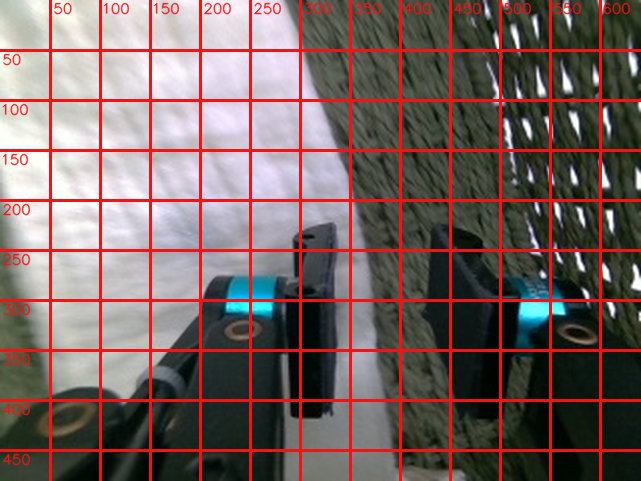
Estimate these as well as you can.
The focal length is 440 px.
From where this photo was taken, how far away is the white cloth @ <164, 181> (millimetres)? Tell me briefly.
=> Estimated at 123 mm.
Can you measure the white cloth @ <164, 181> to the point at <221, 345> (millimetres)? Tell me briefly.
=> ~70 mm
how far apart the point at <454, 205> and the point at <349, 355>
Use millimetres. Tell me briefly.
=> About 59 mm.
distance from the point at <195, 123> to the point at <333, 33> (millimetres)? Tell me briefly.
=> It comes to 48 mm.
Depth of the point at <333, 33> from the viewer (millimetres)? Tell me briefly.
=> Roughly 126 mm from the viewpoint.
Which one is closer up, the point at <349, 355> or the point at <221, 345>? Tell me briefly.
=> That's the point at <221, 345>.
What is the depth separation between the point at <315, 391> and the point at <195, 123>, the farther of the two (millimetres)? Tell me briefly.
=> Estimated 44 mm.
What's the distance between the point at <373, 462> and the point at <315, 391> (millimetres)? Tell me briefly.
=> The distance is about 83 mm.
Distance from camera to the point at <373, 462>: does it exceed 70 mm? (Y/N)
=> Y
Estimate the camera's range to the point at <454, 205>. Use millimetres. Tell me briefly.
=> The point at <454, 205> sits about 139 mm away.
